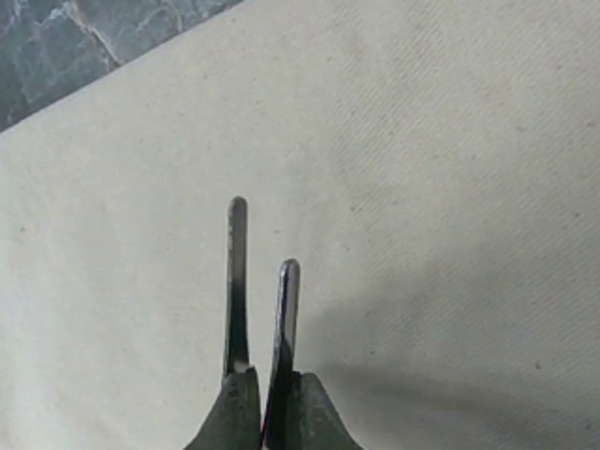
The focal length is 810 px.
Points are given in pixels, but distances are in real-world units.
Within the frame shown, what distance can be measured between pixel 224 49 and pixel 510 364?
7.5cm

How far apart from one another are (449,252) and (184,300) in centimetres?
6.8

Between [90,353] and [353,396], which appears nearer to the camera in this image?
[353,396]

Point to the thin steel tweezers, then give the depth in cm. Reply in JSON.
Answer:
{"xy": [237, 295], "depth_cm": 15.8}

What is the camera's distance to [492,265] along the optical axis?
0.125 m

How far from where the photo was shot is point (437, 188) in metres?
0.128

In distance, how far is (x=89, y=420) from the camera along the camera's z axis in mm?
216

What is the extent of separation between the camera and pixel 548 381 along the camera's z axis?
0.123 metres

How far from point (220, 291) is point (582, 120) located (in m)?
0.083

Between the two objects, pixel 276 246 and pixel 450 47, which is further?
pixel 276 246

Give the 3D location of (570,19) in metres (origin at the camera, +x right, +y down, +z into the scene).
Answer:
(0.035, -0.027, 0.109)

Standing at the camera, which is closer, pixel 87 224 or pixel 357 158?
pixel 357 158

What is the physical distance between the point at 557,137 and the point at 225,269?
0.075 m

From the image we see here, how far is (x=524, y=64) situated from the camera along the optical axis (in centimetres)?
11.5

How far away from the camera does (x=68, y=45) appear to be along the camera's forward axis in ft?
0.603

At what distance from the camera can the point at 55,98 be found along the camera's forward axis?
0.192 m

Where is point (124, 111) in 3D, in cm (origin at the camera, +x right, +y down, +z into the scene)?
(-3.7, -2.4, 17.3)

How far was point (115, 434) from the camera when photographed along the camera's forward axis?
0.208 m
